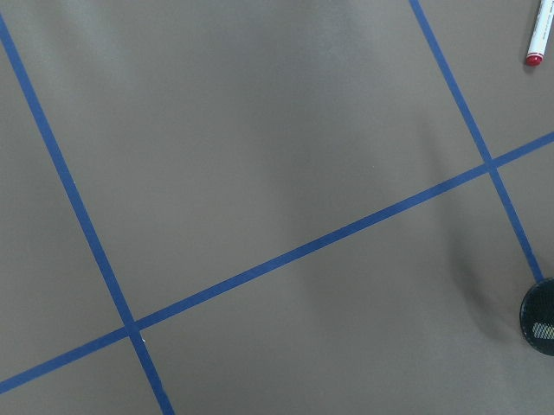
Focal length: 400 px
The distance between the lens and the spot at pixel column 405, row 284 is 41.3 centimetres.
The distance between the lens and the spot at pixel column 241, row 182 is 40.1 centimetres.
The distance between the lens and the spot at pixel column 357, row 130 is 41.6 centimetres.
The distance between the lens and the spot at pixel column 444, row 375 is 41.2 centimetres.
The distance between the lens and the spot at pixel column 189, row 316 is 39.1 centimetres.
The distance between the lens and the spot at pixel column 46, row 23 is 39.0 centimetres.
